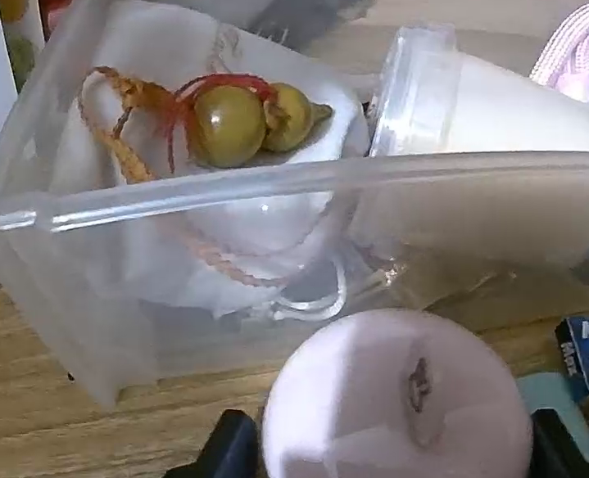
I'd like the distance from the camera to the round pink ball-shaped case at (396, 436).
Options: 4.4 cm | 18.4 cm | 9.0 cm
9.0 cm
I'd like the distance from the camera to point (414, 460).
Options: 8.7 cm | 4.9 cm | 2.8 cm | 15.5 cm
8.7 cm
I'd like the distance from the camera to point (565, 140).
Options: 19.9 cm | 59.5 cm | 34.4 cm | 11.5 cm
11.5 cm
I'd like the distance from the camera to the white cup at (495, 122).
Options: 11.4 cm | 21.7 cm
11.4 cm
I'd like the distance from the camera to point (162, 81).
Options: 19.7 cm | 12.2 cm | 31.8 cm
12.2 cm
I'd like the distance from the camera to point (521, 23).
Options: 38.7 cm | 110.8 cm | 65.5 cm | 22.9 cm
22.9 cm
